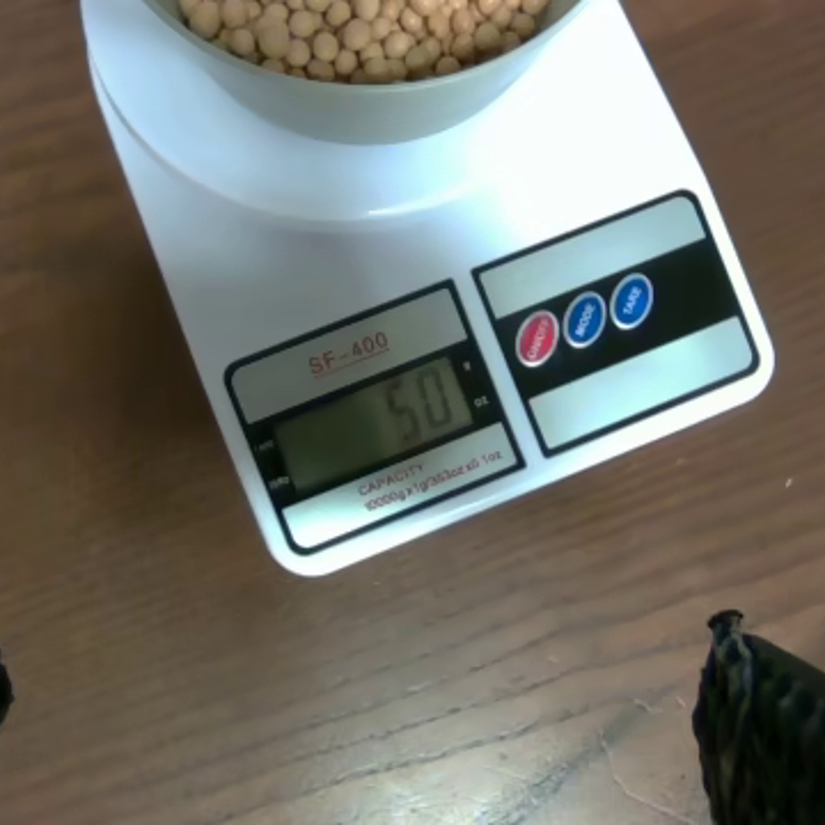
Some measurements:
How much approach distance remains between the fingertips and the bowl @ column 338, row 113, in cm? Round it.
~11 centimetres
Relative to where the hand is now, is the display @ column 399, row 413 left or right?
right
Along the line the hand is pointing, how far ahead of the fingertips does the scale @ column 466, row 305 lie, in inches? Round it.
~5 inches
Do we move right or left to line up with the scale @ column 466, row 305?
right
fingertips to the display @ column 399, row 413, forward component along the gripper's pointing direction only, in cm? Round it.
~11 centimetres
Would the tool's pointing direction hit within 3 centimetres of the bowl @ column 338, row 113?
nope
